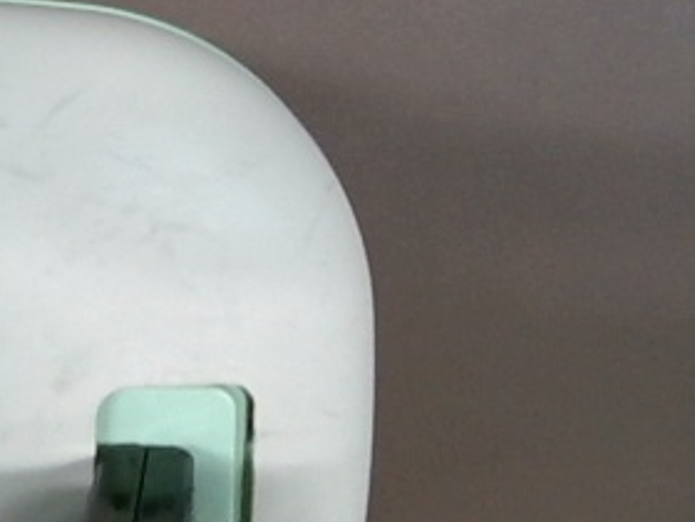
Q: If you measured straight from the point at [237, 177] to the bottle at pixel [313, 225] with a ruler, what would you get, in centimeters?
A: I can't find the bottle in this picture.
Q: I need to know if the pale green button is closer than 7.2 cm to the camera. Reply YES or NO.
A: NO
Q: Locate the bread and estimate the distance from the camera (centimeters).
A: I'd need a view that shows the bread, and this one doesn't.
Q: How far from the camera would you say the point at [115, 197] is, in centimeters?
A: 14.5 cm from the camera.
